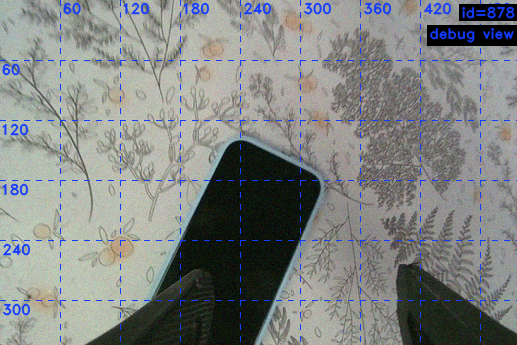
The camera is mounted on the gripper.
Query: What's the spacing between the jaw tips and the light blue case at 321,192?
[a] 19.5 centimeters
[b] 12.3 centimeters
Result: [b] 12.3 centimeters
